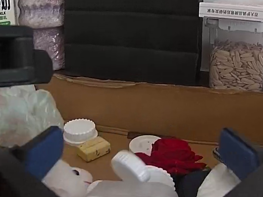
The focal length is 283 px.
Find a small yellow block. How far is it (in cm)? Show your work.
Location: (94, 148)
Opposite edges: (78, 156), (108, 141)
Span in the image = √((108 − 78)² + (156 − 141)²) = 34 px
True span ≈ 3.6 cm
Depth = focal length × true span ÷ span in the image = 283 × 3.6 ÷ 34 = 30.0 cm
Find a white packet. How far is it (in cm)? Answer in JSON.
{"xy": [133, 196], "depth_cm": 16.0}
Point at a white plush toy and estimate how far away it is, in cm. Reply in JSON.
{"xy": [73, 179], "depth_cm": 19.4}
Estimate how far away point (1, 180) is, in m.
0.07
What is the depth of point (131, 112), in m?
0.32
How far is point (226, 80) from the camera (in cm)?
46.1
